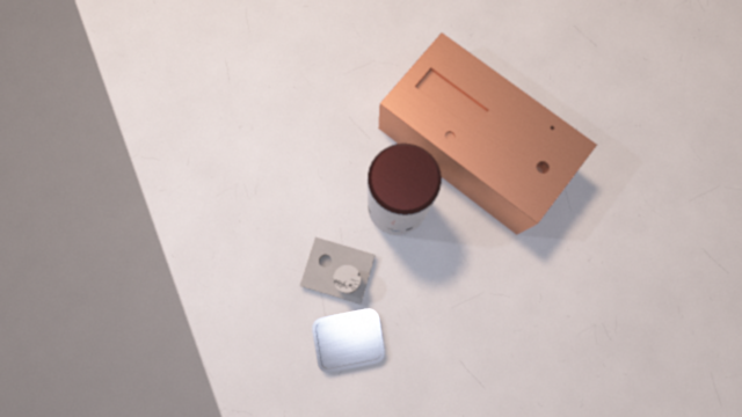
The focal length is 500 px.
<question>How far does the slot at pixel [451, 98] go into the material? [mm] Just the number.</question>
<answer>6</answer>
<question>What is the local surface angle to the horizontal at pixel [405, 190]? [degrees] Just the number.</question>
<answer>0</answer>
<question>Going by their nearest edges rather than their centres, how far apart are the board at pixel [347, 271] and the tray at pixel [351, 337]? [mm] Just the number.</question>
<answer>7</answer>
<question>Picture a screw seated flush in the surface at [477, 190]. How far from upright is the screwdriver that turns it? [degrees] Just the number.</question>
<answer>90</answer>
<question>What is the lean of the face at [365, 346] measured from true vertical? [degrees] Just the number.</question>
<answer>90</answer>
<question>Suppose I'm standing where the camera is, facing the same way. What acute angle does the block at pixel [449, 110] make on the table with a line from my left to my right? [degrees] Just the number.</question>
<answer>39</answer>
